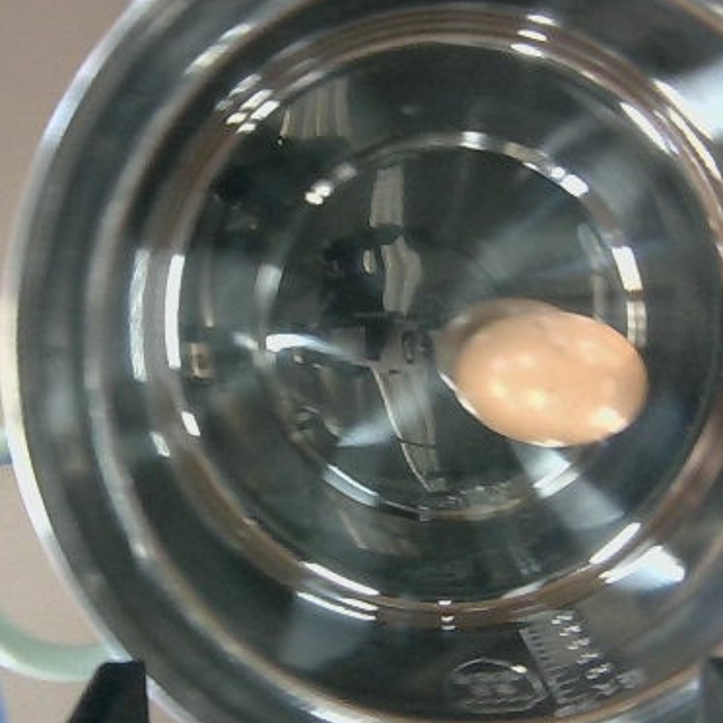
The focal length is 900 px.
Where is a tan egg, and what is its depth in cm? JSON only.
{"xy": [547, 374], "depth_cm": 26.6}
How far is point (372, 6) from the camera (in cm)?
23.5
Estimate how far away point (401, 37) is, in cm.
25.4
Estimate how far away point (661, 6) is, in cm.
22.2
